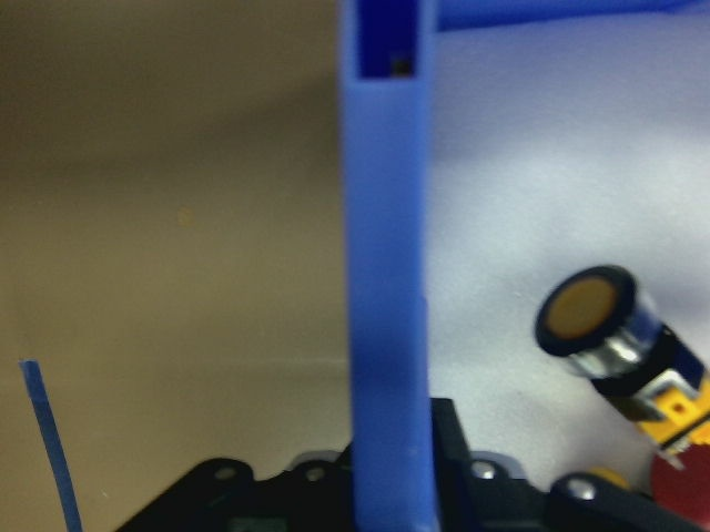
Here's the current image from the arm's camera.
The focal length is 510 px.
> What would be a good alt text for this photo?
A robot gripper's view of a blue plastic edge dividing a brown surface from a pale area with a small component in it.
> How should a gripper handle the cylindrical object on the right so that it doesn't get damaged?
Grip it gently around its body and avoid pulling on the parts attached to its lower end.
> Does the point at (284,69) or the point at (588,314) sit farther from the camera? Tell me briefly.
Probably the point at (284,69).
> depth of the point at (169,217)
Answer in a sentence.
It's about 22.3 centimetres away.
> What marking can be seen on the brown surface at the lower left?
There is a narrow strip of blue that looks like tape.
